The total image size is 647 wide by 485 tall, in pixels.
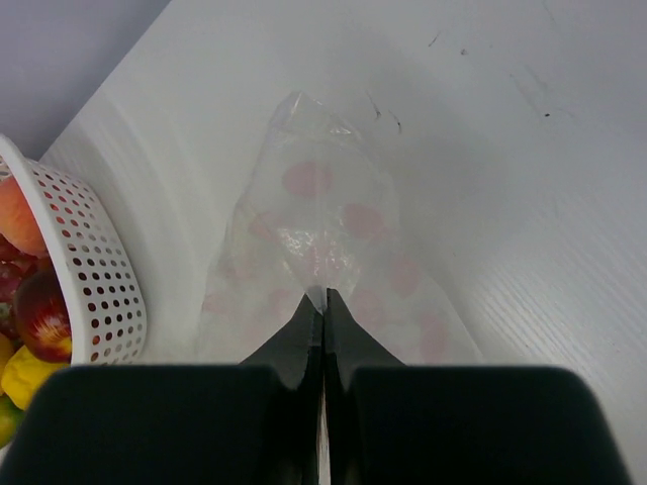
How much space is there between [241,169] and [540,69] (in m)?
0.219

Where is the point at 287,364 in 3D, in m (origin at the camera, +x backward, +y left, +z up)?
(-0.079, 0.008, -0.023)

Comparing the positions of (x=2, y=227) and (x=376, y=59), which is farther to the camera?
(x=2, y=227)

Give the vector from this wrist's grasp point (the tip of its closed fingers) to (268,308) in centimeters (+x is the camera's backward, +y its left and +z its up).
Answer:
(-15.7, 4.4, -2.8)

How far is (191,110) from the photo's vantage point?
13.04 inches

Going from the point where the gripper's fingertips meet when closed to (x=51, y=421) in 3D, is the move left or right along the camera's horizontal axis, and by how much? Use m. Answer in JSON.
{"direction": "left", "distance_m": 0.020}

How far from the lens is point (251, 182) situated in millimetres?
310

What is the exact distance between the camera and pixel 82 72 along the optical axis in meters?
0.361

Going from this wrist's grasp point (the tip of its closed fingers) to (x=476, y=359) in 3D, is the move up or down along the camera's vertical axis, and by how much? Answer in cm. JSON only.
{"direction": "down", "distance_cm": 5.3}

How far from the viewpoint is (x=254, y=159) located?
0.311 m

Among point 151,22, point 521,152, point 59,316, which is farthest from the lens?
point 151,22

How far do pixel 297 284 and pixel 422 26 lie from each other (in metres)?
0.201

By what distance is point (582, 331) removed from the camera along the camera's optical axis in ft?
0.768

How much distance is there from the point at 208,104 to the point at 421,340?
0.249m

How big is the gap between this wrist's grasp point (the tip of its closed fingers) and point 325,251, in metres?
0.144

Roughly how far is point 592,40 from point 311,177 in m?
0.196

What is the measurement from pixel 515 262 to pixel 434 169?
0.259 feet

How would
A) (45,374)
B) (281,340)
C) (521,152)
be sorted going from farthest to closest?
(45,374)
(521,152)
(281,340)

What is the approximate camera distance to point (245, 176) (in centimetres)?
31.3

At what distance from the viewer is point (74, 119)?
377 millimetres

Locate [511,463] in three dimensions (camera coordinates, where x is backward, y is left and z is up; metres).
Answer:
(-0.029, -0.014, -0.016)

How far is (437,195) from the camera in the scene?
26.4 centimetres

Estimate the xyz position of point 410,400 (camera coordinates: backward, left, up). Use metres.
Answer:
(-0.032, -0.007, -0.013)

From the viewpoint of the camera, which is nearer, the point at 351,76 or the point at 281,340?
the point at 281,340

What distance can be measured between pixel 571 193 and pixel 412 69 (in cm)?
13.0

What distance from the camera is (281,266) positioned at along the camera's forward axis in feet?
0.994

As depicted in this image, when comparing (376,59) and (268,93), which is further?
(268,93)
